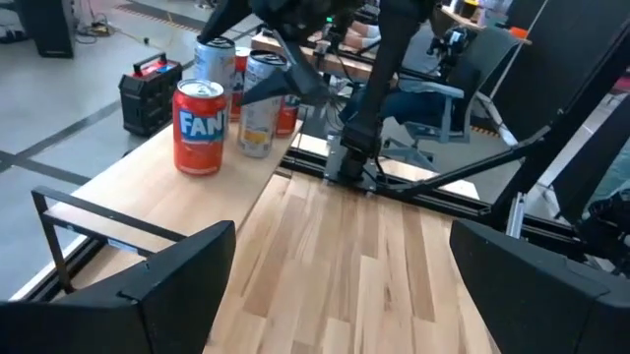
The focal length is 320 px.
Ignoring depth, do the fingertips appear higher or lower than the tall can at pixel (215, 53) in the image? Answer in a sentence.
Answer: In the image, the fingertips appear lower than the tall can at pixel (215, 53).
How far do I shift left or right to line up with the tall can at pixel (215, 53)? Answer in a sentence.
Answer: To line the gripper up with the tall can at pixel (215, 53), it needs to move 0.151 m left.
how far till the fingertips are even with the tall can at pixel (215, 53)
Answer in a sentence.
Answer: The along-axis distance from the fingertips to the tall can at pixel (215, 53) works out to 0.371 m.
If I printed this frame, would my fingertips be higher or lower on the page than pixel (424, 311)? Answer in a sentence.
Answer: In the frame, the fingertips appear higher than pixel (424, 311).
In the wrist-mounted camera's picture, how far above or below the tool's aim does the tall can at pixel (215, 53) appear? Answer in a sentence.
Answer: To bring the jaws onto the tall can at pixel (215, 53) vertically in the wrist view, the gripper should travel 0.070 m up.
